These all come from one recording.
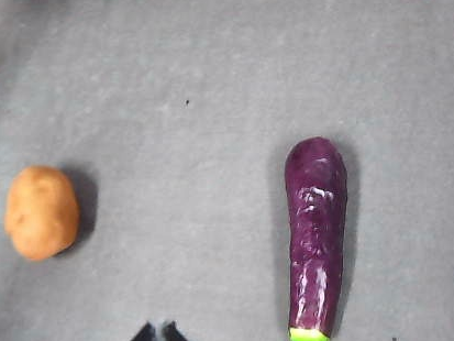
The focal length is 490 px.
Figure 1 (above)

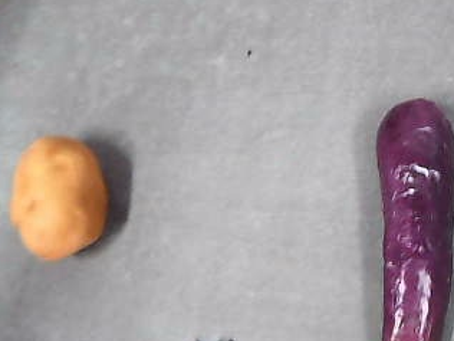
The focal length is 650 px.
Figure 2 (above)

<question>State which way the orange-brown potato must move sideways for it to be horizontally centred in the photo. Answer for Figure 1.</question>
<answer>right</answer>
